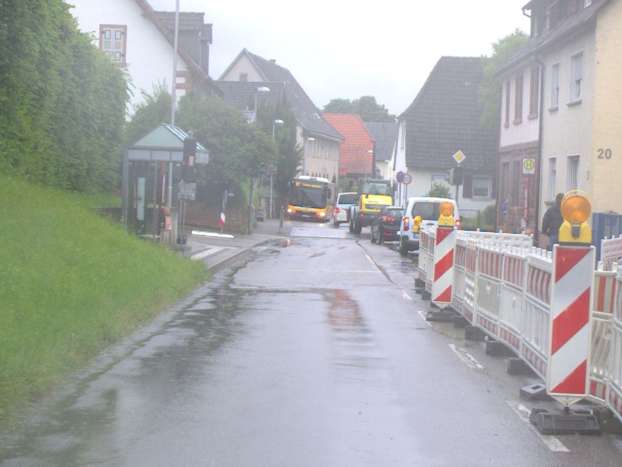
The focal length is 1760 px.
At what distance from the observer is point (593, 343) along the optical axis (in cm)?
1206

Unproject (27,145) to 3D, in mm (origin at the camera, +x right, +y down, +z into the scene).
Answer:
(-5613, -1719, 35033)

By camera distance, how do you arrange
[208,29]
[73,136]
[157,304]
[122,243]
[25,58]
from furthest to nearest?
[208,29]
[73,136]
[25,58]
[122,243]
[157,304]

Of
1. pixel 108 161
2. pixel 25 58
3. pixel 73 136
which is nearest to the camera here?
pixel 25 58

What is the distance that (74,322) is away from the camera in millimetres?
17234

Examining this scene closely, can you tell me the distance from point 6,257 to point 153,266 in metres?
7.31

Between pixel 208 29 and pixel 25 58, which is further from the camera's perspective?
pixel 208 29

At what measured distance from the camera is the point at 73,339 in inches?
642

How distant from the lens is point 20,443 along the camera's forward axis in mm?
12350

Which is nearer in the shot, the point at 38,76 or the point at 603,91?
the point at 38,76

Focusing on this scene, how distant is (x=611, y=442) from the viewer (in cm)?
1199

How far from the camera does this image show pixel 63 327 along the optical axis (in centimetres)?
1683

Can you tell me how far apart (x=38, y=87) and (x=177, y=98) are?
34.8 meters

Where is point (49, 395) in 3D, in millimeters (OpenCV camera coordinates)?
(-2019, 1238, 13650)

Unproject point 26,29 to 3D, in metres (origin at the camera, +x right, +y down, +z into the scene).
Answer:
(-5.13, -3.65, 31.91)

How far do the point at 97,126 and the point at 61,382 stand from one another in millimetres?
32207

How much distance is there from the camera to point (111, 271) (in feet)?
83.6

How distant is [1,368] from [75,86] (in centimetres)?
2629

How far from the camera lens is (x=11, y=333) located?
50.3 feet

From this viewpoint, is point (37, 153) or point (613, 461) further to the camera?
point (37, 153)

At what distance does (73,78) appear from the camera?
123 feet

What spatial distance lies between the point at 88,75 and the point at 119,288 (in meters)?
19.5

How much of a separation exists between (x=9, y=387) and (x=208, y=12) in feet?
205
